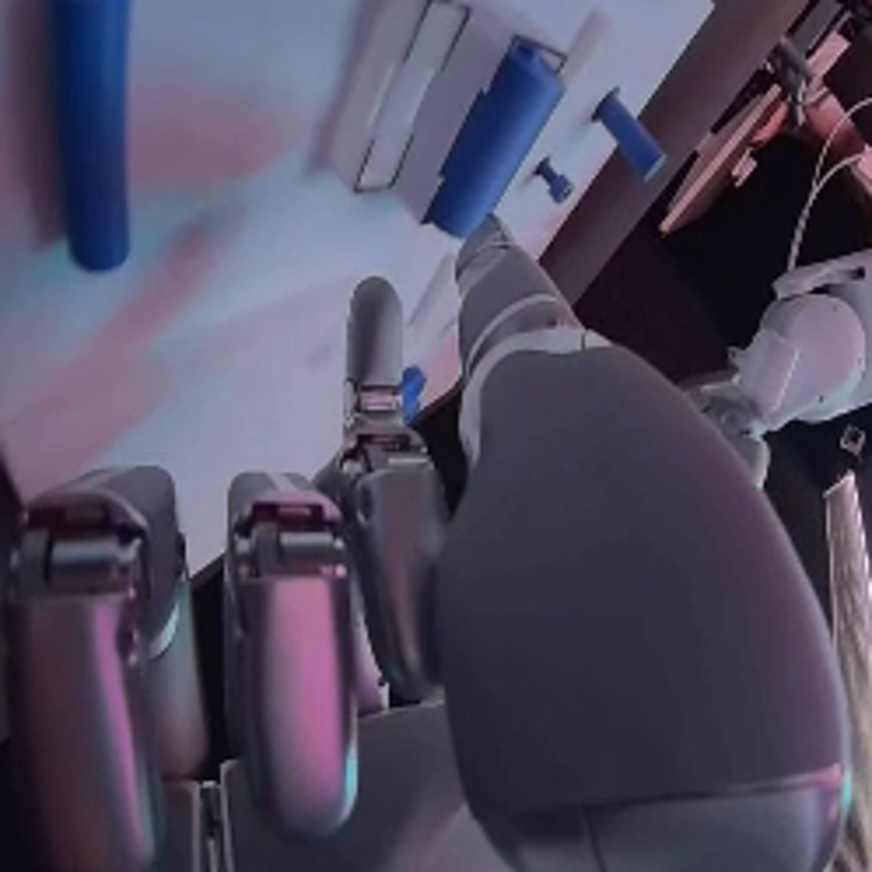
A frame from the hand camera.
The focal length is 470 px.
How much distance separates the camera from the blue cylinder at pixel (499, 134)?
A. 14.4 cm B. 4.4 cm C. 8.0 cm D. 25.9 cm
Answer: A
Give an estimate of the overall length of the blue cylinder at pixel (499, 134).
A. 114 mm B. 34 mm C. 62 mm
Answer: C
